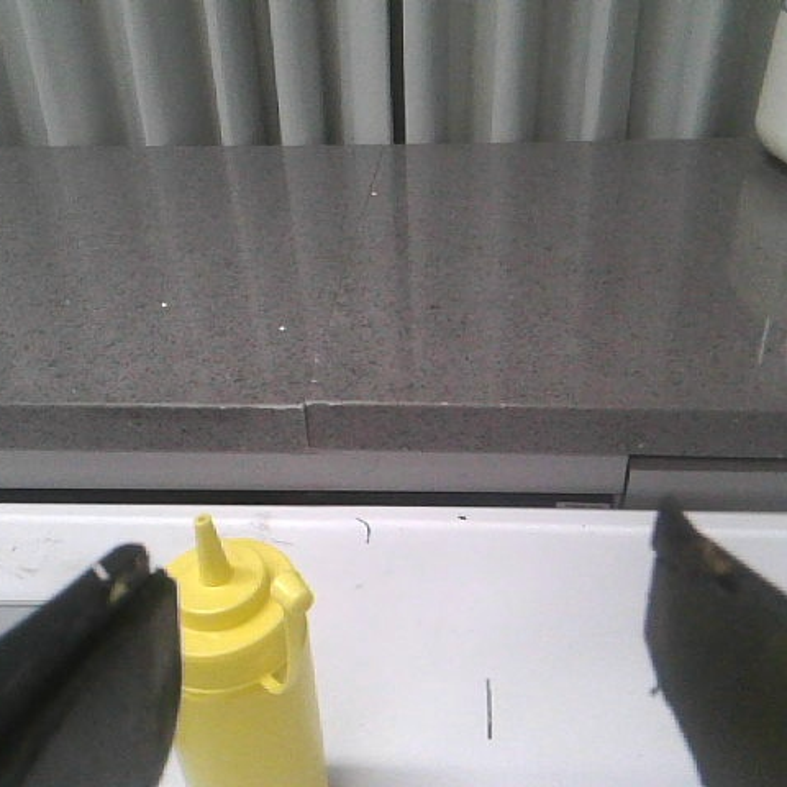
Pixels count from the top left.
Operator: Gust hitting the bottle located at (248, 722) on its centre-facing side: would it move right or left in the photo?
Robot: Left.
Operator: Is the statement 'the bottle located at (248, 722) is to the left of the gripper, as the camera sees it' false or true?
Robot: True.
